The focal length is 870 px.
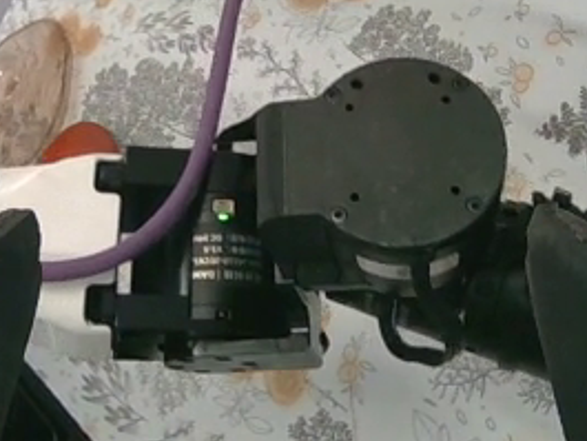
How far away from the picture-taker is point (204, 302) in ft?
0.971

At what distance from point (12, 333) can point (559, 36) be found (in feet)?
1.239

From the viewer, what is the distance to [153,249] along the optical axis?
0.982 feet

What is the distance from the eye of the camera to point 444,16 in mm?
496

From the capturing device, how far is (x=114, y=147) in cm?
63.2

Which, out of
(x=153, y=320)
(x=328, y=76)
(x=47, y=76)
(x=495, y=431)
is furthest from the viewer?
(x=47, y=76)

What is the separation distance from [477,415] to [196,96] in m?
0.304

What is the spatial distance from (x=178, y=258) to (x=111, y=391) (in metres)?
0.319

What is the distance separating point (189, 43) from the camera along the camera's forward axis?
2.090 feet

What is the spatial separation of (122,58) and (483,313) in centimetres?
47.1

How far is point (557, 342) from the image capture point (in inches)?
5.31

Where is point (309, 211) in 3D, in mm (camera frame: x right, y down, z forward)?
(4, -3, 232)

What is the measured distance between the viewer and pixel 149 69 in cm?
66.0

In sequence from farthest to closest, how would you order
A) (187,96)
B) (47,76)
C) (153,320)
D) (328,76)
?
(47,76), (187,96), (328,76), (153,320)

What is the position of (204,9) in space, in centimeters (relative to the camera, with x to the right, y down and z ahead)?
(-6.6, -15.7, 63.6)

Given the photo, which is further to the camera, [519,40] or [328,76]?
[328,76]

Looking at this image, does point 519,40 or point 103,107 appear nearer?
point 519,40

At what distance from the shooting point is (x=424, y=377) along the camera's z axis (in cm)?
45.0

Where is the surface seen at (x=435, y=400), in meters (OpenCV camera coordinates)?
(0.070, 0.087, 0.444)

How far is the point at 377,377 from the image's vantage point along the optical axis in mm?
467

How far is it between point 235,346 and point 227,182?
0.186ft

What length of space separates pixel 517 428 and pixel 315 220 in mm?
224

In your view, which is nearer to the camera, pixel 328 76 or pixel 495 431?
pixel 495 431
